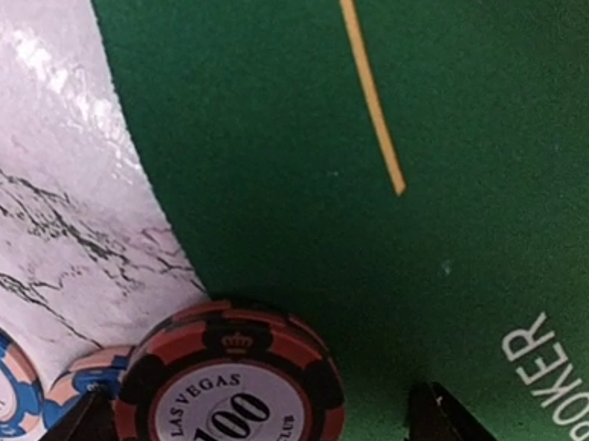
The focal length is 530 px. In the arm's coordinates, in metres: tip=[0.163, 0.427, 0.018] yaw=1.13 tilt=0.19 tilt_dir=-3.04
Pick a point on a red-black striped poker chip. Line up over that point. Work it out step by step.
Red-black striped poker chip: at (230, 400)
Spot straight below the gripper: (264, 418)
Offset right in the image ≈ -0.005 m
Offset up in the image ≈ 0.014 m
Image right, in the arm's axes = (cos(yaw), sin(yaw)) = (cos(1.13), sin(1.13)) = (0.427, 0.904)
Image up, in the arm's axes = (-sin(yaw), cos(yaw)) = (-0.904, 0.427)
Move = offset right × image right + offset up × image up = -0.005 × (0.427, 0.904) + 0.014 × (-0.904, 0.427) = (-0.015, 0.001) m
Target = tip + move = (0.163, 0.427) + (-0.015, 0.001) = (0.148, 0.428) m
Length of the move = √((-0.015)² + 0.001²) = 0.015 m
Lined up before the move (within 0.02 m)? 0.015 < 0.02, so yes
